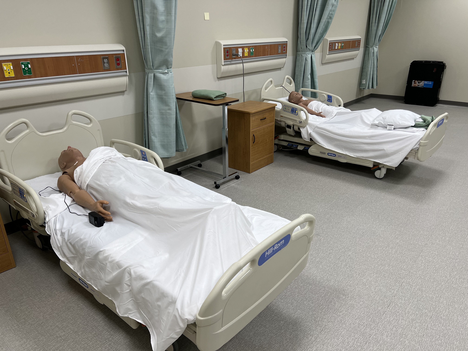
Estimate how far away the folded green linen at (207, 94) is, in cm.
331.2
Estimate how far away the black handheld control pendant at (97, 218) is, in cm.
198.9
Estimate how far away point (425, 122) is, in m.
3.621
